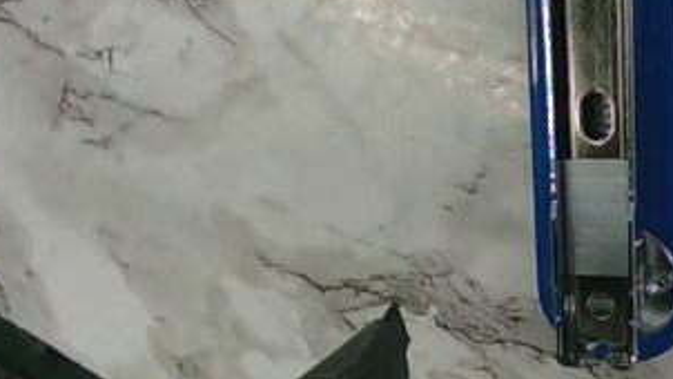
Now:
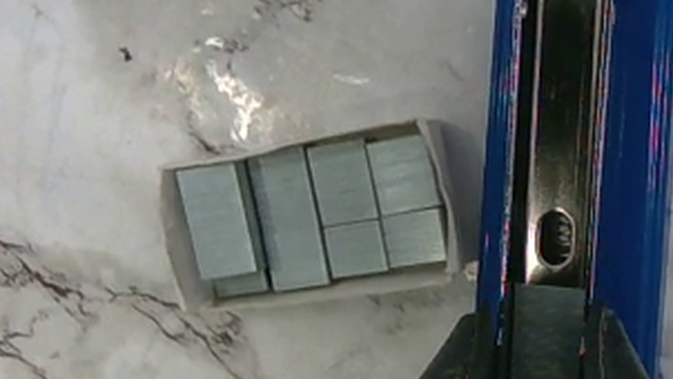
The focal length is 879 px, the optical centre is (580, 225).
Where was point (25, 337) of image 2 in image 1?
[16, 1]
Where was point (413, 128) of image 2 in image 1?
out of view
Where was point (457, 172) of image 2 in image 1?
out of view
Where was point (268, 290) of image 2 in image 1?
out of view
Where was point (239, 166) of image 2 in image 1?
out of view
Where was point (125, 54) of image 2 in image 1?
out of view
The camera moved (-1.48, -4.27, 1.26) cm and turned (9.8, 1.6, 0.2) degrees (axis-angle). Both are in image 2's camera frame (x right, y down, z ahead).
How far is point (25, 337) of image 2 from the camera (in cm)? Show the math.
Match in image 1: (16, 1)
Lens distortion: too large to triangulate
Estimated depth ≈ 19.6 cm
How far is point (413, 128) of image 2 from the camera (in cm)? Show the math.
Match in image 1: out of view, so can't triangulate
Estimated depth ≈ 16.9 cm
